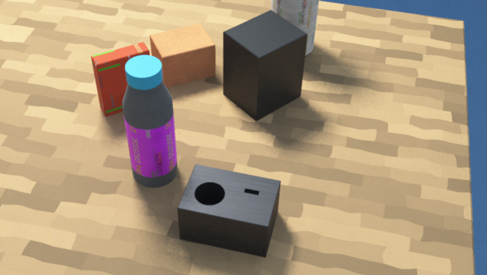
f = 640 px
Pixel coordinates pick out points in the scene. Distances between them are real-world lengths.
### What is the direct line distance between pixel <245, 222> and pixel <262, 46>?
0.190m.

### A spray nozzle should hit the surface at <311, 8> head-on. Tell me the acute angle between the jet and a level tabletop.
0 deg.

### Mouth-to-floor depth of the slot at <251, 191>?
0.004m.

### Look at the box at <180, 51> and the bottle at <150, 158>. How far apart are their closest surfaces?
0.100m.

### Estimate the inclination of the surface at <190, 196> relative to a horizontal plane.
0 deg.

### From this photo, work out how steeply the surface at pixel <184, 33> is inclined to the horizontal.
0 deg.

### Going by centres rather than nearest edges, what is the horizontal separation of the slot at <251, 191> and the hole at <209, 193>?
0.036m.

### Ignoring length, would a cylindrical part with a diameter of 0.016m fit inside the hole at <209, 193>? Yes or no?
Yes.

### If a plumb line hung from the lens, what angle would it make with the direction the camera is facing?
45 deg.

